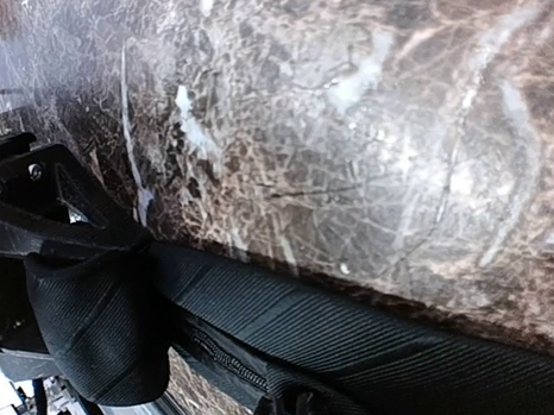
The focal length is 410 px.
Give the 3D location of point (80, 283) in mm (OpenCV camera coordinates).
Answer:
(-54, 21, 102)

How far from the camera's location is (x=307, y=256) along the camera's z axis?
0.079m

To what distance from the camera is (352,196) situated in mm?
66

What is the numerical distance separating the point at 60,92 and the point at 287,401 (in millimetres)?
155

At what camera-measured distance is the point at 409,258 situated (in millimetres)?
62

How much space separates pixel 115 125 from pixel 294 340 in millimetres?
88

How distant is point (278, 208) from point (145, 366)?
0.074 meters

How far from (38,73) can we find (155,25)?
0.132m

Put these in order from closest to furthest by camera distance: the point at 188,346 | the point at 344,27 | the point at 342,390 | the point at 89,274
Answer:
the point at 344,27, the point at 342,390, the point at 89,274, the point at 188,346

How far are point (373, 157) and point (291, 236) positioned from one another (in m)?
0.027

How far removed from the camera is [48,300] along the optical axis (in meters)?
0.103

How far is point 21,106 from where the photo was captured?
234 millimetres

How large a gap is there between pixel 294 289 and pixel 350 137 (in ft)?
0.112

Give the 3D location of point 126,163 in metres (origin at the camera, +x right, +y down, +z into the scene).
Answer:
(-0.049, -0.014, 0.127)

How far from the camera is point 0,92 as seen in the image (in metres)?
0.297

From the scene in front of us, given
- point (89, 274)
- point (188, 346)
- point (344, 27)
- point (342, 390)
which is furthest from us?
point (188, 346)

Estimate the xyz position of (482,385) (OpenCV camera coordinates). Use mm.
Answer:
(32, 28, 55)

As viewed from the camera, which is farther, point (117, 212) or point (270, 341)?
point (117, 212)

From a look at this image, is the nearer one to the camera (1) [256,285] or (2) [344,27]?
(2) [344,27]

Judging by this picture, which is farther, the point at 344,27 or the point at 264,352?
the point at 264,352

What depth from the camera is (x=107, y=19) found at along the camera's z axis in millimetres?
105

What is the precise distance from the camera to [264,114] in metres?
0.074

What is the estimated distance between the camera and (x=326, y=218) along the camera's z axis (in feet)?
0.236
